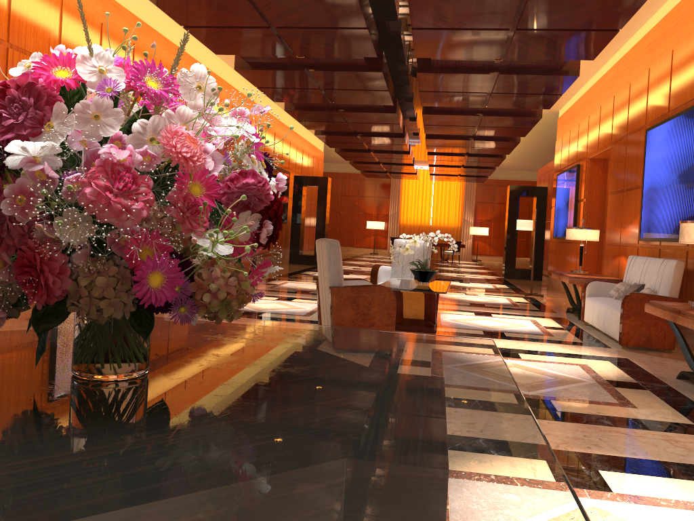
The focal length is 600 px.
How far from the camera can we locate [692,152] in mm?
6317

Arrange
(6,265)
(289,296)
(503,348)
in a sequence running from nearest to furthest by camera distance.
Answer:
(6,265)
(503,348)
(289,296)

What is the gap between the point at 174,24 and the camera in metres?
9.50

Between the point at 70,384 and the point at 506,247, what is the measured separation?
15694 mm

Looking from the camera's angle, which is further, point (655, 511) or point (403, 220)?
point (403, 220)

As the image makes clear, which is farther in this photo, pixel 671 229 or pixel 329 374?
pixel 671 229

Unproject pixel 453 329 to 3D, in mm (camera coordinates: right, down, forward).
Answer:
(1199, 1049, 6789)

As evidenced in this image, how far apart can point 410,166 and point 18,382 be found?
19302mm

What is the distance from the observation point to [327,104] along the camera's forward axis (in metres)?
11.3

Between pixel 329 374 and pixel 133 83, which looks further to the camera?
pixel 329 374

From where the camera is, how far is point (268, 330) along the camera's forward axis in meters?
1.75

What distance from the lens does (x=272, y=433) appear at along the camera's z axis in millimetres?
886

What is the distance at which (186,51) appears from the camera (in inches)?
393

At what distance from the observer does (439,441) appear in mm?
890

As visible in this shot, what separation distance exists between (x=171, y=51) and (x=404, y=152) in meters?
8.80

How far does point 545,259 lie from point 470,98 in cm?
1012

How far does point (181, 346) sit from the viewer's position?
57.2 inches

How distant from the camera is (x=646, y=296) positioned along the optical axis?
604cm

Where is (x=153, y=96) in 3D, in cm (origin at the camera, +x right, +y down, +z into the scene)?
(-31, -23, 97)

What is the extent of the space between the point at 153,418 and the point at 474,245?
27.3 m

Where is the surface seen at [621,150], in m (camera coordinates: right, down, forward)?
(4.12, -1.29, 9.00)

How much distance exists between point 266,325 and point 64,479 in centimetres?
114

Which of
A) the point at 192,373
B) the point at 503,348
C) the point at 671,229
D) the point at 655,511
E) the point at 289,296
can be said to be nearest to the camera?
the point at 192,373
